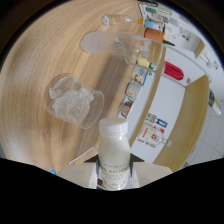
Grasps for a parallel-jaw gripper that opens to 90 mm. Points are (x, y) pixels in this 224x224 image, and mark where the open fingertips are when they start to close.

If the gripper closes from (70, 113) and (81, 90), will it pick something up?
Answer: No

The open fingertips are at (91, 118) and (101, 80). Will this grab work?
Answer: No

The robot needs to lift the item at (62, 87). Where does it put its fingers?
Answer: [[66, 126], [89, 78]]

